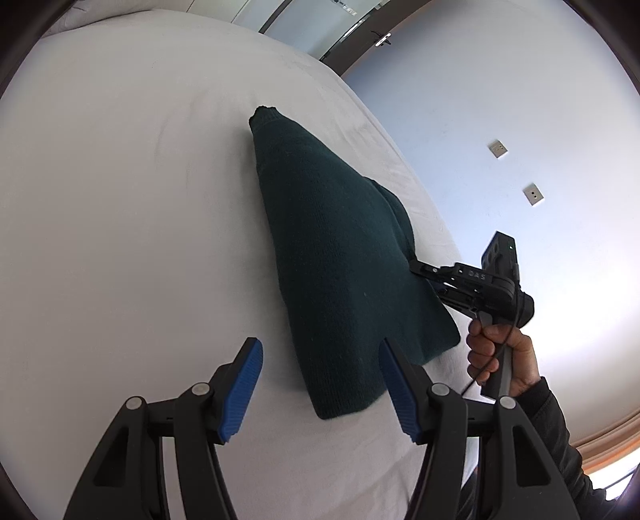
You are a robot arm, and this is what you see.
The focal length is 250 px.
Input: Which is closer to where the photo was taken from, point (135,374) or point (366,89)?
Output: Point (135,374) is the nearer one.
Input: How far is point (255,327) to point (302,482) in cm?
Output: About 12.0cm apart.
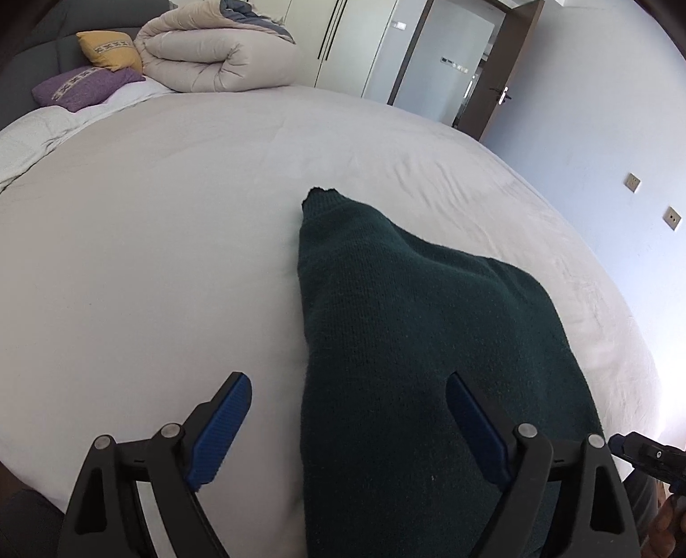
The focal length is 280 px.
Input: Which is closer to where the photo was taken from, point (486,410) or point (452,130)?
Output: Point (486,410) is the nearer one.
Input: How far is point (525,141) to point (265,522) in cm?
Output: About 243.9cm apart.
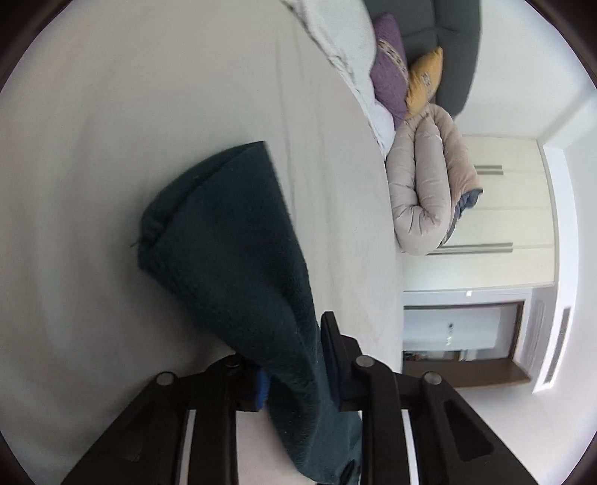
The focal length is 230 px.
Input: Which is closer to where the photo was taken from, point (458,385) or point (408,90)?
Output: Point (408,90) is the nearer one.
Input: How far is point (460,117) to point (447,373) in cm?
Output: About 272.3cm apart.
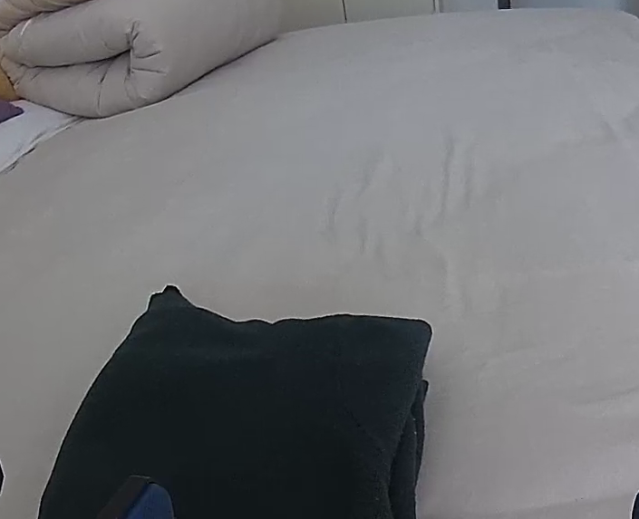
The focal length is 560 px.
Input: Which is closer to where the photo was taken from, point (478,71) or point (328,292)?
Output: Point (328,292) is the nearer one.
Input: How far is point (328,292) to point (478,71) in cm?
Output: About 65.9cm apart.
